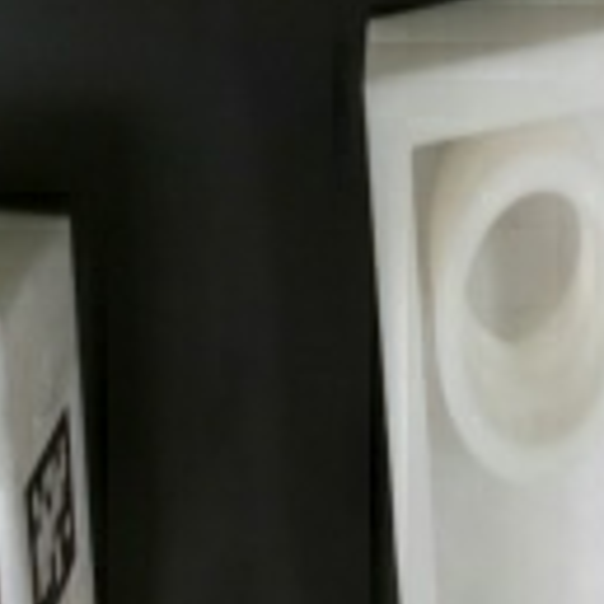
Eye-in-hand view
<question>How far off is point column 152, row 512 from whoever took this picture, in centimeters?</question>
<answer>16.6</answer>
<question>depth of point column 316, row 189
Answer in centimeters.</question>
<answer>14.8</answer>
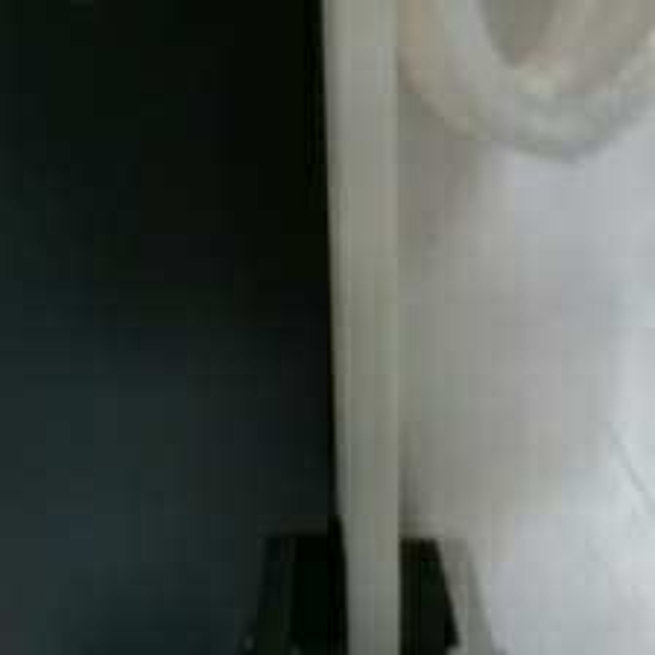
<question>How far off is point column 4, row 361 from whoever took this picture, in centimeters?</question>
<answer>10.6</answer>
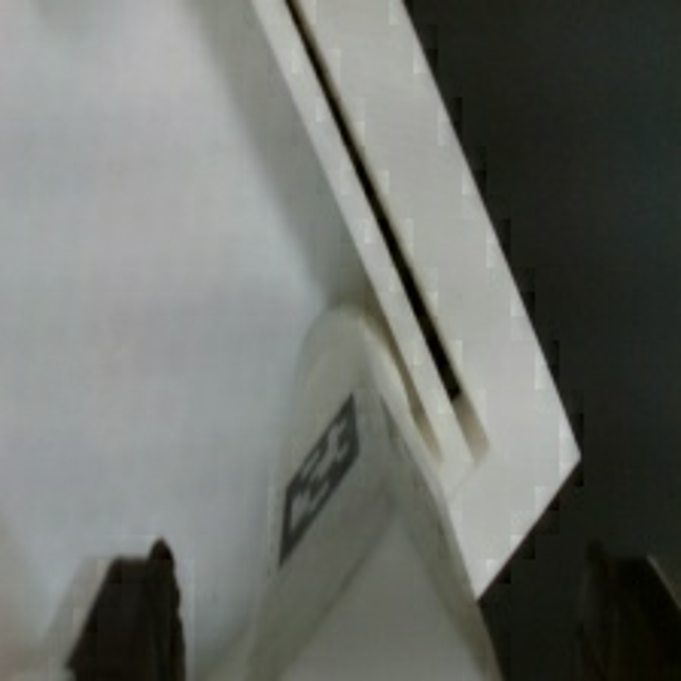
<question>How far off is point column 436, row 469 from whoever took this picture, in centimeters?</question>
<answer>14.1</answer>
